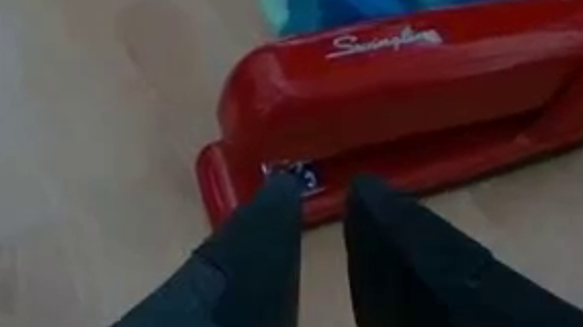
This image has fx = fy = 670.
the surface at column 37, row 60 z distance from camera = 28.3 cm.
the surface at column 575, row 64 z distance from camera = 21.9 cm.
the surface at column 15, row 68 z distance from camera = 28.1 cm.
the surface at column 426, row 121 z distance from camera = 21.4 cm.
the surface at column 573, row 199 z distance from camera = 24.3 cm.
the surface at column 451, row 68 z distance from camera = 20.4 cm.
